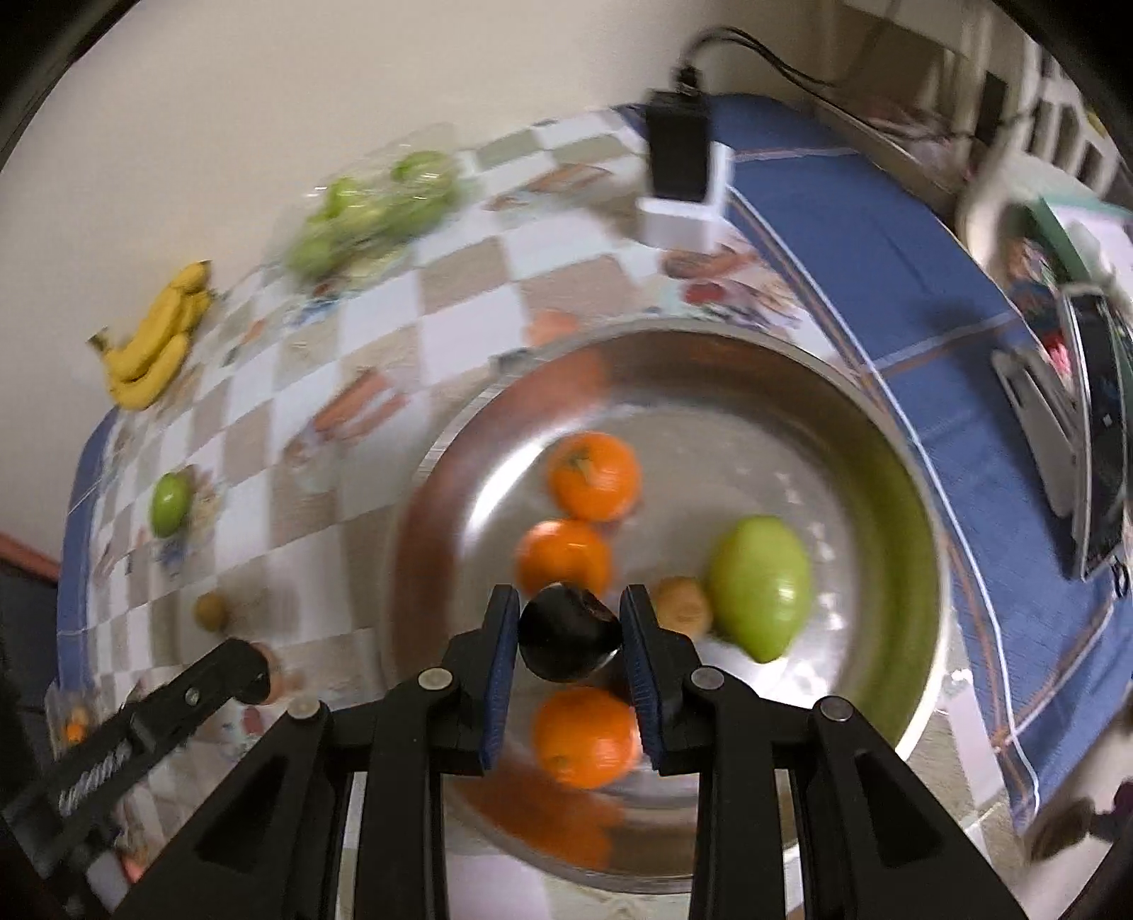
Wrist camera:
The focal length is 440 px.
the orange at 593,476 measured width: 3.8 cm
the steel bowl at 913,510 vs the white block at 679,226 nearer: The steel bowl
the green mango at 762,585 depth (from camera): 13.3 cm
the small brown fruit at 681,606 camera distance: 14.9 cm
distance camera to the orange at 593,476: 16.4 cm
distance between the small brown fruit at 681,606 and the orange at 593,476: 5.9 cm
